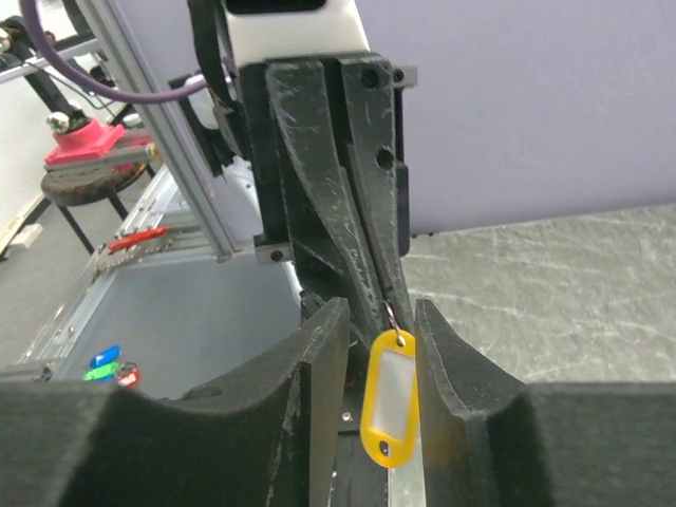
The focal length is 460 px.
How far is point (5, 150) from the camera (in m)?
2.61
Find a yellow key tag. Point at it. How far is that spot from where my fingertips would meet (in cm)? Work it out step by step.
Where the fingertips would meet: pixel (379, 309), depth: about 14.9 cm
Yellow key tag: pixel (390, 414), depth: about 15.9 cm
Ahead = object depth - fingertip depth = 15.9 - 14.9 = 1.0 cm
Right of the fingertips: about 0.3 cm
Down from the fingertips: about 3.8 cm
Total distance = sqrt(ahead^2 + right^2 + down^2) = sqrt(1.0^2 + 0.3^2 + 3.8^2) = 3.9 cm
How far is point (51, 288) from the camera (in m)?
2.14
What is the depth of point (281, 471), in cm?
6.7
